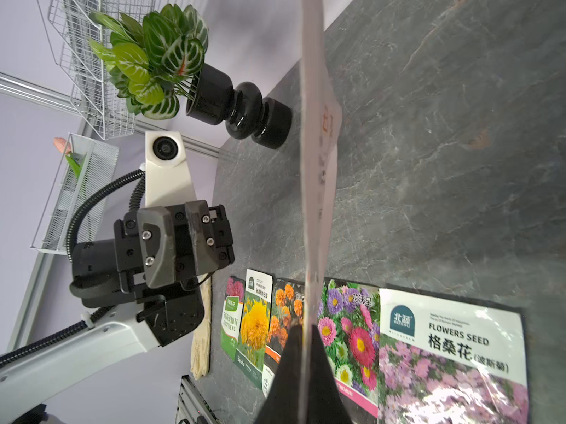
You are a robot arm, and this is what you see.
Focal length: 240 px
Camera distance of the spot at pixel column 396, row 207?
9.9in.
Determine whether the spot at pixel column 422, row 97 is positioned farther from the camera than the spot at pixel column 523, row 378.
Yes.
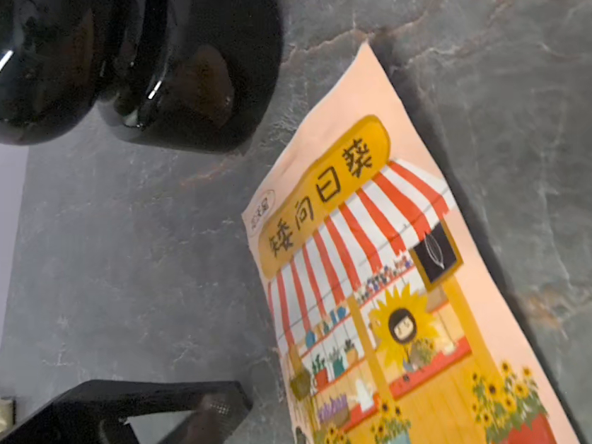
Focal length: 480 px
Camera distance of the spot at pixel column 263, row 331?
9.2in.
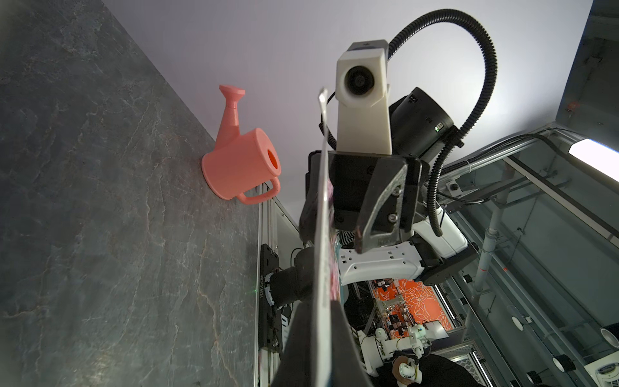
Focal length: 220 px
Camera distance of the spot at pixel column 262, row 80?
18.9in.
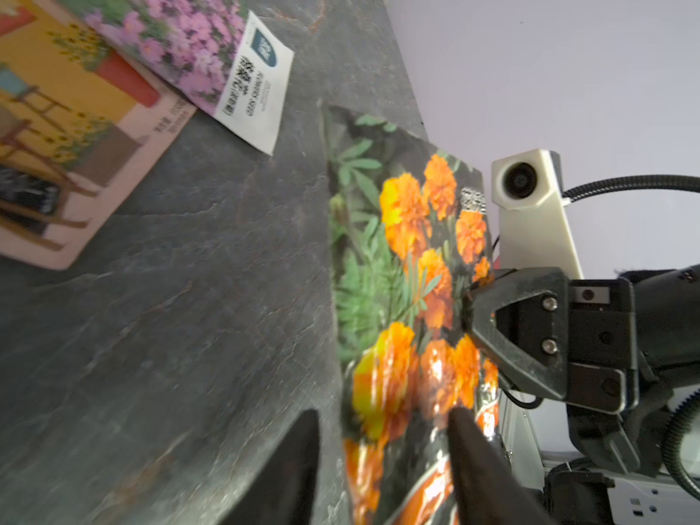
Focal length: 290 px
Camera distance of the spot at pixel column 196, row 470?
5.9in.
